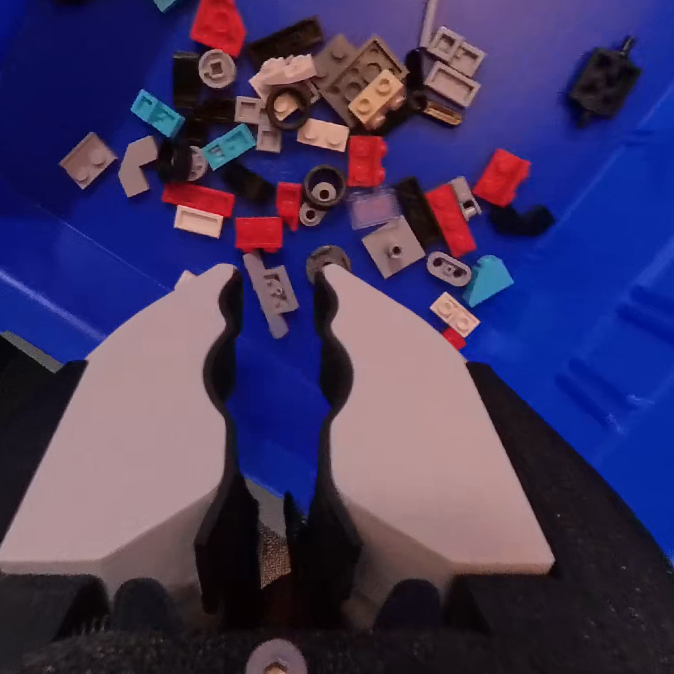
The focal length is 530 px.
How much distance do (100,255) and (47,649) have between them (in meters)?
0.149

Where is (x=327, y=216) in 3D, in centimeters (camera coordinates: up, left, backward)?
(4.2, 0.4, -18.2)

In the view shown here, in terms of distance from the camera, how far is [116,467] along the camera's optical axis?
0.240ft

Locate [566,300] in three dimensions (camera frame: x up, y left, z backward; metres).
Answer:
(0.012, -0.066, -0.163)

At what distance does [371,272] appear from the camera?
19.0cm

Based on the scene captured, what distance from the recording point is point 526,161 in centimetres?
17.4

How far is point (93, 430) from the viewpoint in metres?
0.078

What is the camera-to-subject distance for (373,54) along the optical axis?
163mm

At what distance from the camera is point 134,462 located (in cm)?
7.4

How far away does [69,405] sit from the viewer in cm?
8.2

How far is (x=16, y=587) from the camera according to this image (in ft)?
0.194

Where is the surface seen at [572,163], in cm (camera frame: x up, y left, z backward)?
(5.8, -7.6, -18.1)

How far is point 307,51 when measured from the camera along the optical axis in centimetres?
16.5
